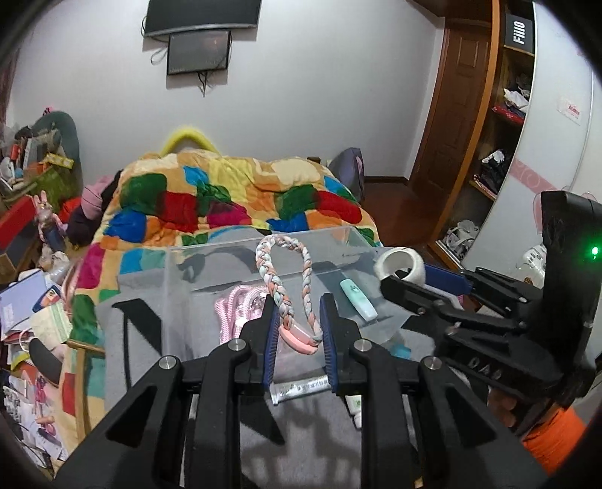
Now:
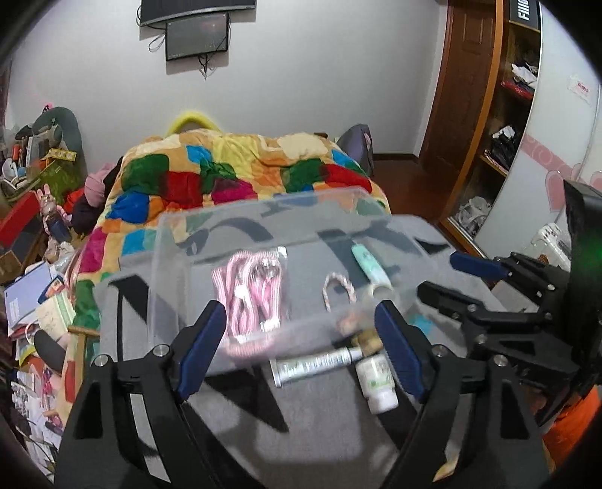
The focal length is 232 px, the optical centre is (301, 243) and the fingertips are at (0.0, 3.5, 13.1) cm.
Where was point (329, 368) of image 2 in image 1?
[319, 390]
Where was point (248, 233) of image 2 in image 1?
[244, 261]
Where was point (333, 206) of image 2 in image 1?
[325, 237]
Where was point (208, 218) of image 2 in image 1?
[205, 243]
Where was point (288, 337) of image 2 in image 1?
[284, 362]
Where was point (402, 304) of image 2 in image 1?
[385, 333]
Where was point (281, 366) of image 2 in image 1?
[278, 387]
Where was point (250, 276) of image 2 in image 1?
[249, 307]
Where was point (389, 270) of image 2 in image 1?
[375, 301]
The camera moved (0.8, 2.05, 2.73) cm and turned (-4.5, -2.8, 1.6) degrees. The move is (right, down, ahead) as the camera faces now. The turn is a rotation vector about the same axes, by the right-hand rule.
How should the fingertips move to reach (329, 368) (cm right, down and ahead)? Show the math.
Match in image 1: (319, 390)
Lens distortion: too large to triangulate
Estimated depth ≈ 18.5 cm
Right of the camera ≈ 2.6 cm
Down from the camera ≈ 11.3 cm
Offset = (right, down, depth) - fingertips = (2.6, 11.3, 18.5) - (0.0, 3.5, 13.1) = (2.6, 7.8, 5.4) cm
Would the fingertips close on that exact spot? no
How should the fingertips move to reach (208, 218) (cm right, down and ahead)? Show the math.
Match in image 1: (205, 243)
Lens distortion: too large to triangulate
Estimated depth ≈ 24.2 cm
Right of the camera ≈ -10.3 cm
Down from the camera ≈ -2.7 cm
Offset = (right, down, depth) - fingertips = (-10.3, -2.7, 24.2) - (0.0, 3.5, 13.1) = (-10.3, -6.2, 11.1) cm
Would the fingertips close on that exact spot? no
